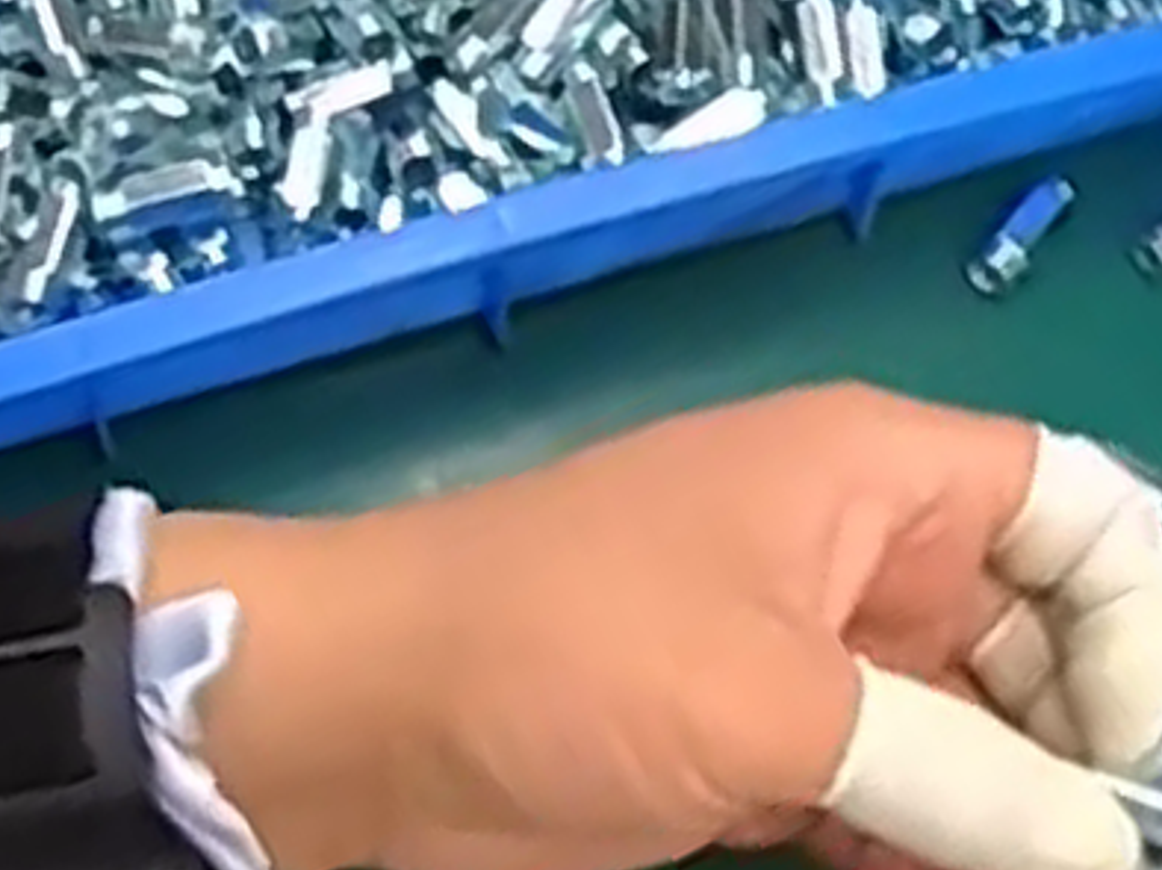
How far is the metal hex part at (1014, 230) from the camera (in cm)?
43.8
